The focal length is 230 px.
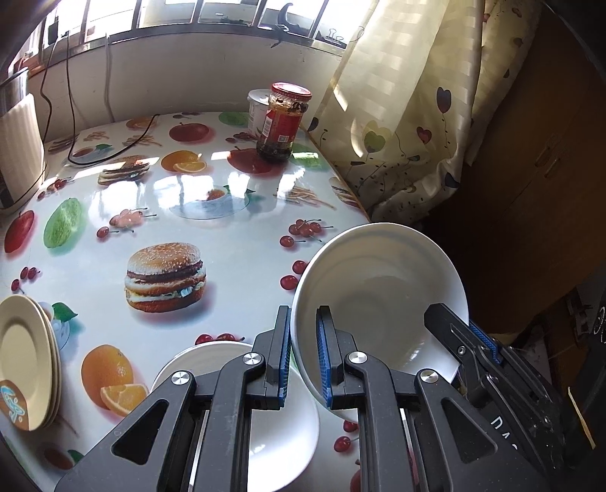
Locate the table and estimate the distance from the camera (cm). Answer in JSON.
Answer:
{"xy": [227, 265], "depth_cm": 24.7}

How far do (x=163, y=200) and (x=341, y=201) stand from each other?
0.887ft

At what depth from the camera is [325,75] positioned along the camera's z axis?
47.7 cm

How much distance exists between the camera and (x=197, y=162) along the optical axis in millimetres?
328

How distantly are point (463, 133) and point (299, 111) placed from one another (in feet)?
1.118

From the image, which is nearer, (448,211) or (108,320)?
(108,320)

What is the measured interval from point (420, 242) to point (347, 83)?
0.465 m

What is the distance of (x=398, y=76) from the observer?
13.31 inches

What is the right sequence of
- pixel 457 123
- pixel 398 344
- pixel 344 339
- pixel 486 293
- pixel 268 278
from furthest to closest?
1. pixel 486 293
2. pixel 457 123
3. pixel 268 278
4. pixel 398 344
5. pixel 344 339

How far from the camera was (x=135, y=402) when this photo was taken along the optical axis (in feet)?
0.444

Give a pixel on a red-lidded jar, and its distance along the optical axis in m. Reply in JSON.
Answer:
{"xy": [284, 121], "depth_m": 0.319}

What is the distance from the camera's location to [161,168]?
29.7 cm

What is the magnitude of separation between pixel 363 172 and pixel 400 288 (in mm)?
438

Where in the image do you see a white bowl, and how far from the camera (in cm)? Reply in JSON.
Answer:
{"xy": [383, 295], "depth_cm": 15.0}

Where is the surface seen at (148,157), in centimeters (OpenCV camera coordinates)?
(-25.6, -16.1, 30.4)

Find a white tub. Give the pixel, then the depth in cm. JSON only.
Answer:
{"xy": [258, 110], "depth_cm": 36.2}

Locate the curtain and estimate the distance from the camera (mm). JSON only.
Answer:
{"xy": [398, 114], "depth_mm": 397}

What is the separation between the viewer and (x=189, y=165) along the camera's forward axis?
31.8 cm

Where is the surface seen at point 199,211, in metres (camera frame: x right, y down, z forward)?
(-0.130, -0.055, 0.276)

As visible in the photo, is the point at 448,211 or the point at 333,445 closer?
the point at 333,445

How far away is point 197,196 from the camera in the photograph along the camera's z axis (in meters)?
0.289

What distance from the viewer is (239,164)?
0.353 meters
